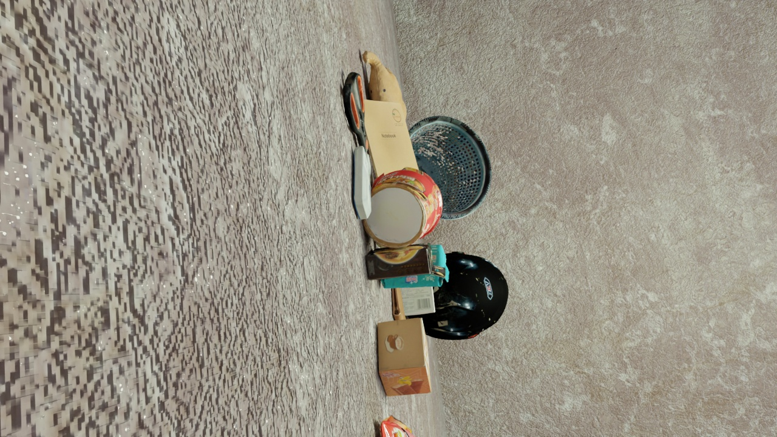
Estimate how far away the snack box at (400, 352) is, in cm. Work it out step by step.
Edges: (403, 319), (403, 395)
Physical span: about 12.7 cm
Span in pixels = 395 - 319 = 76 px
Focal length: about 560 px
Distance = focal length * physical span / span in pixels = 560 * 12.7 / 76 = 93.6 cm
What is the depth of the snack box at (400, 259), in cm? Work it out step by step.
Edges: (364, 258), (444, 255)
Physical span: about 13.7 cm
Span in pixels = sqrt((444 - 364)^2 + (258 - 255)^2) = 80 px
Distance = focal length * physical span / span in pixels = 560 * 13.7 / 80 = 95.9 cm
